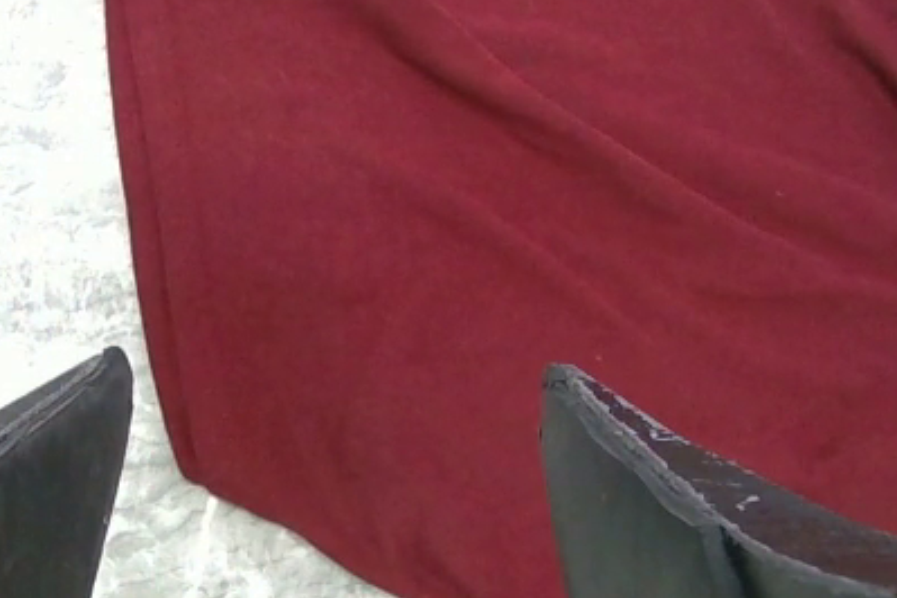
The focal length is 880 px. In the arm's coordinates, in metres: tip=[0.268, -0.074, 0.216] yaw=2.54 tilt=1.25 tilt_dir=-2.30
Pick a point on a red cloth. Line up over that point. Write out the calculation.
Red cloth: at (677, 133)
Going straight down, the gripper lands at: (156, 493)
Error right in the picture ~ 0.253 m
Error up in the picture ~ 0.198 m
Picture right, in the arm's axes = (cos(yaw), sin(yaw)) = (cos(2.54), sin(2.54)) = (-0.824, 0.566)
Picture up, in the arm's axes = (-sin(yaw), cos(yaw)) = (-0.566, -0.824)
Move = error right * picture right + error up * picture up = 0.253 * (-0.824, 0.566) + 0.198 * (-0.566, -0.824) = (-0.321, -0.020) m
Goal = tip + move = (0.268, -0.074) + (-0.321, -0.020) = (-0.053, -0.094) m
Distance to move = sqrt((-0.321)**2 + (-0.020)**2) = 0.322 m
Lined up to begin with (within 0.02 m)? 0.322 >= 0.02, so no
